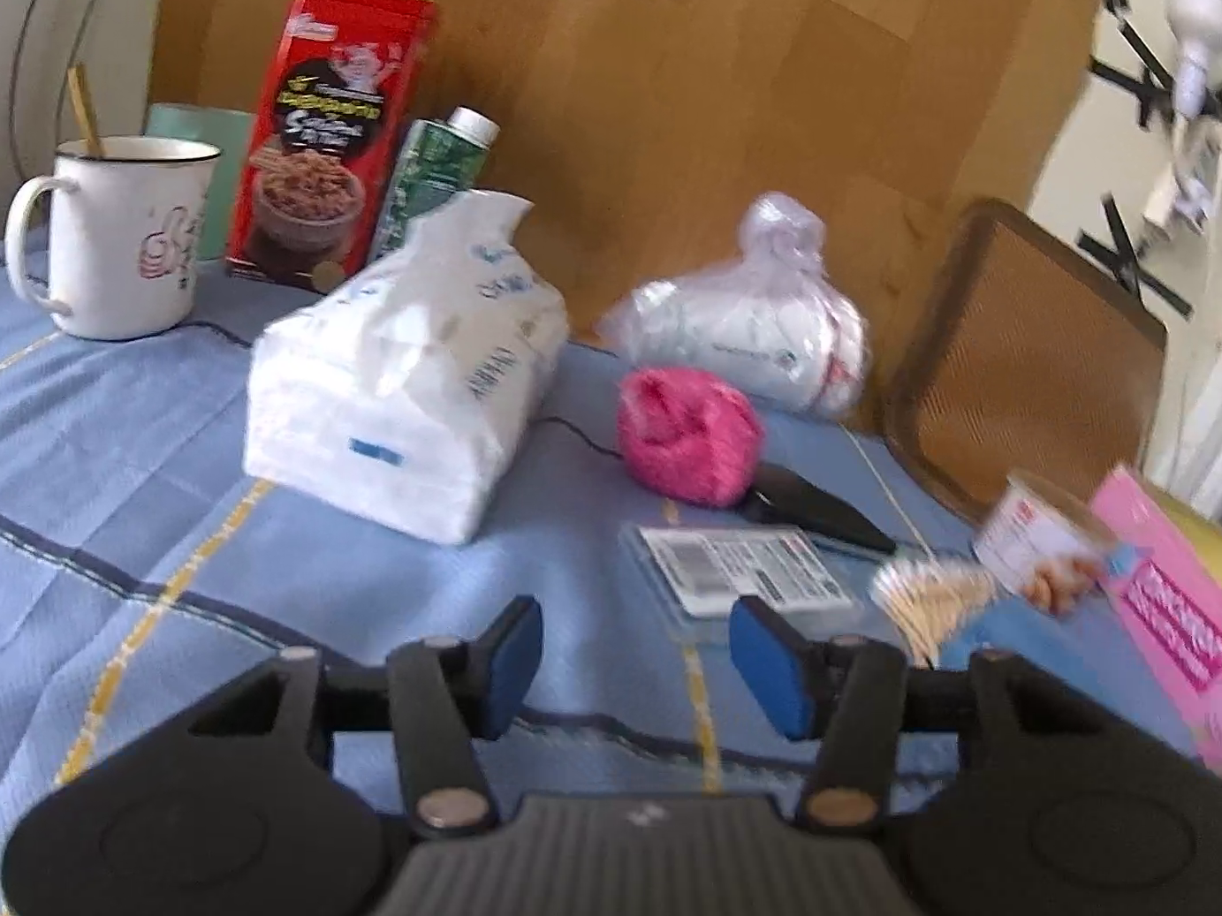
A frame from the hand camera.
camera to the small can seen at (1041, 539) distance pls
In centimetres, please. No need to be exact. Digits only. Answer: 31
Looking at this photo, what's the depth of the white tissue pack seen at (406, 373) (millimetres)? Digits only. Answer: 181
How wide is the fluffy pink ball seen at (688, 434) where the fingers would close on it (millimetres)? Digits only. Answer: 63
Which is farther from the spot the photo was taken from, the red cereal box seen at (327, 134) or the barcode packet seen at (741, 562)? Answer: red cereal box
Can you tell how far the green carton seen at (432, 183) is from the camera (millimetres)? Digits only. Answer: 339
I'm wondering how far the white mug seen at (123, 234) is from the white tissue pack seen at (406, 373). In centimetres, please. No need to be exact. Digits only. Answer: 17
